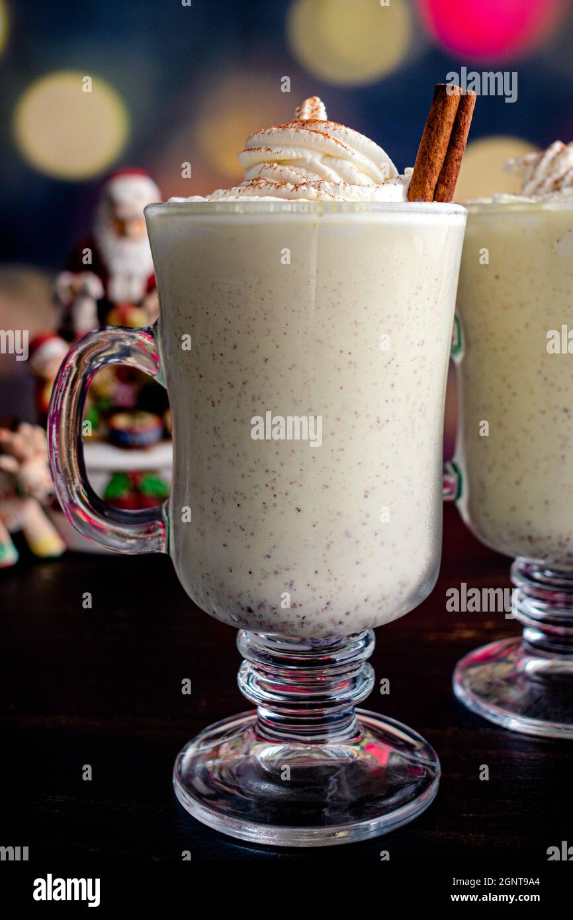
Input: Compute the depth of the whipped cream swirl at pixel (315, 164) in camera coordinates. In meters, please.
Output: 0.388
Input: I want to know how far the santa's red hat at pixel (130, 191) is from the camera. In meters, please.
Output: 0.604
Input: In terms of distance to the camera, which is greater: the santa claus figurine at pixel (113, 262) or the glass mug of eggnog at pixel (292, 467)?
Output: santa claus figurine
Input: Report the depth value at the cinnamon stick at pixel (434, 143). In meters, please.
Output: 0.391
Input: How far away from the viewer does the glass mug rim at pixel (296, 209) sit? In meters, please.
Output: 0.357
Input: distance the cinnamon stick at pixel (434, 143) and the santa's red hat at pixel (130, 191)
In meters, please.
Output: 0.232
